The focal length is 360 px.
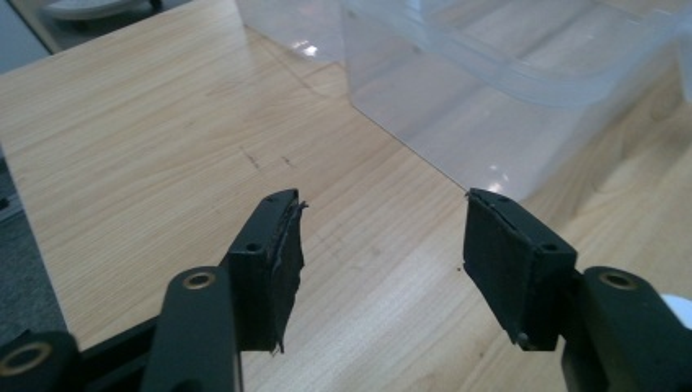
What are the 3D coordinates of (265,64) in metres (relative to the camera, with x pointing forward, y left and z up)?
(0.348, 0.080, 0.130)

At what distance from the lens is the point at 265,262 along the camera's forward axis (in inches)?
2.84

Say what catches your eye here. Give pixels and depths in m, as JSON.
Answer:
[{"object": "box wall", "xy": [457, 123], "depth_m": 0.217}]

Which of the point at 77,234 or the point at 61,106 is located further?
the point at 61,106

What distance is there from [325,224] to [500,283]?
16.1cm

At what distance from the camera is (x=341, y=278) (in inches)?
8.37

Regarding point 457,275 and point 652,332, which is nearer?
point 652,332

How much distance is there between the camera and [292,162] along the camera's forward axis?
27.0 centimetres

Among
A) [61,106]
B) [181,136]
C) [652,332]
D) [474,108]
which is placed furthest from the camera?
[61,106]

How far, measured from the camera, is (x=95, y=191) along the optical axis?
0.264 meters

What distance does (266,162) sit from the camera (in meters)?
0.272

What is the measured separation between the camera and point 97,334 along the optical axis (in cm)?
20.2

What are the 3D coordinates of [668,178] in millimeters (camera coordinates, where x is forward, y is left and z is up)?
(242, -222, 12)

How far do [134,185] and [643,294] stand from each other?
0.295 metres

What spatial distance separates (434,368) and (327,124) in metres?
0.194

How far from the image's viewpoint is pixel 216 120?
0.996 ft

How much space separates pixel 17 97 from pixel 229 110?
0.219m

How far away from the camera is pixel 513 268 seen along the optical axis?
0.077m
